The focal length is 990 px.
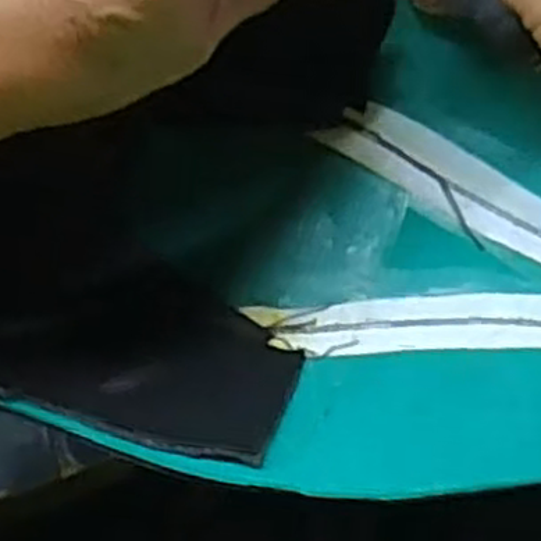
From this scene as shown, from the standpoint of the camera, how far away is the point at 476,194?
31.5 cm

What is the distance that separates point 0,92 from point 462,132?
155 millimetres

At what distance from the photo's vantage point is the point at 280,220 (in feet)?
1.086

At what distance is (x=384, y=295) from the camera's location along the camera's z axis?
1.022 feet

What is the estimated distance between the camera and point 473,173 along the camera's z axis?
1.039ft

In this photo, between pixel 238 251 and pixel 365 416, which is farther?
pixel 238 251

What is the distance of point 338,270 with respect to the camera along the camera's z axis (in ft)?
1.044

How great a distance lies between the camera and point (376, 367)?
297mm

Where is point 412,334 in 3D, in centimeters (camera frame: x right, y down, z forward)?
(4.3, 1.9, 30.2)

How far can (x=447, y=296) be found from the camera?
0.306m

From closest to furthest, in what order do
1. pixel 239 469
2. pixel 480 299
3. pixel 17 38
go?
pixel 17 38, pixel 239 469, pixel 480 299

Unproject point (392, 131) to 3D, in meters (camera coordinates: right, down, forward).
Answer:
(0.041, -0.046, 0.327)

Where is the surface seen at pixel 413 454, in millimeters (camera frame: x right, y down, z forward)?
(40, 52, 279)

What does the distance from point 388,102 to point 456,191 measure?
0.127ft

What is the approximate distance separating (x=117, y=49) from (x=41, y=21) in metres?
0.019

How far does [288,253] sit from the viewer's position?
12.79 inches

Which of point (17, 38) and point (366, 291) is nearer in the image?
point (17, 38)

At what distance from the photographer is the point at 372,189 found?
0.327 metres

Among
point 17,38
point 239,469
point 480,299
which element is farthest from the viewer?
point 480,299

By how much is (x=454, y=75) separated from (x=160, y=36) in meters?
0.116

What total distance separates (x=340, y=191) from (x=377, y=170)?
14mm

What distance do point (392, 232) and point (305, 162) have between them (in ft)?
0.130

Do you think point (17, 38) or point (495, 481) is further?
point (495, 481)
